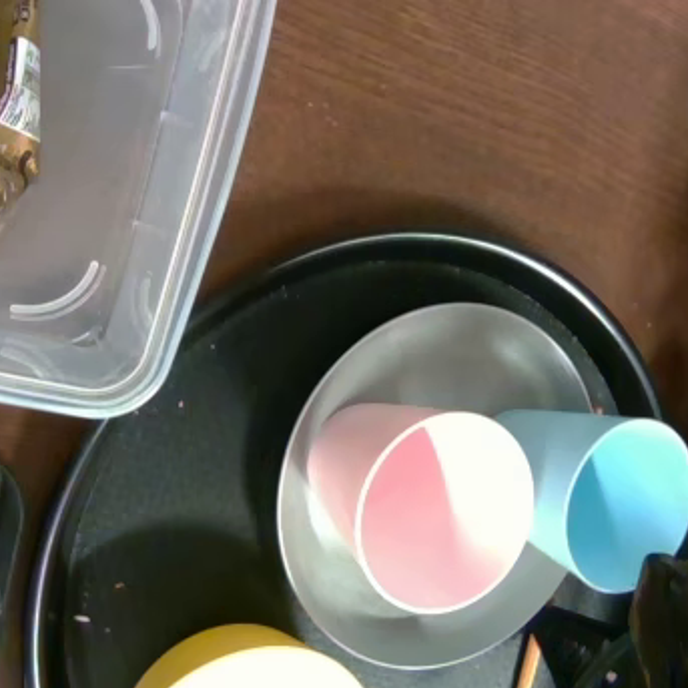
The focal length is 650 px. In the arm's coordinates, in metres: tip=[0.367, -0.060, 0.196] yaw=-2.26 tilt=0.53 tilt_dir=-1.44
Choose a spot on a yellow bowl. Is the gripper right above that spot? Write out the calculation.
Yellow bowl: at (243, 674)
Where the gripper would land: (147, 403)
Error right in the image ≈ 0.032 m
Error up in the image ≈ -0.107 m
Image right, in the arm's axes = (cos(yaw), sin(yaw)) = (cos(-2.26), sin(-2.26)) = (-0.636, -0.772)
Image up, in the arm's axes = (-sin(yaw), cos(yaw)) = (0.772, -0.636)
Move = error right × image right + error up × image up = 0.032 × (-0.636, -0.772) + (-0.107) × (0.772, -0.636) = (-0.103, 0.043) m
Goal = tip + move = (0.367, -0.060) + (-0.103, 0.043) = (0.264, -0.017) m
Distance to move = √((-0.103)² + 0.043²) = 0.112 m
Lined up (within 0.02 m)? 0.112 ≥ 0.02, so no
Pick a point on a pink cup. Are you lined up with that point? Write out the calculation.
Pink cup: at (422, 482)
Where the gripper would land: (147, 403)
Error right in the image ≈ 0.097 m
Error up in the image ≈ -0.026 m
Image right, in the arm's axes = (cos(yaw), sin(yaw)) = (cos(-2.26), sin(-2.26)) = (-0.636, -0.772)
Image up, in the arm's axes = (-sin(yaw), cos(yaw)) = (0.772, -0.636)
Move = error right × image right + error up × image up = 0.097 × (-0.636, -0.772) + (-0.026) × (0.772, -0.636) = (-0.082, -0.058) m
Goal = tip + move = (0.367, -0.060) + (-0.082, -0.058) = (0.285, -0.118) m
Distance to move = √((-0.082)² + (-0.058)²) = 0.100 m
Lined up (within 0.02 m)? 0.100 ≥ 0.02, so no
